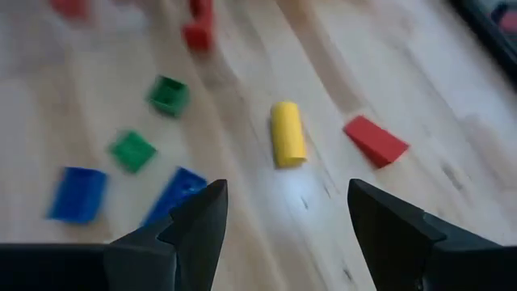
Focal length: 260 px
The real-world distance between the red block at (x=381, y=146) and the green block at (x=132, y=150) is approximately 25.2 cm.
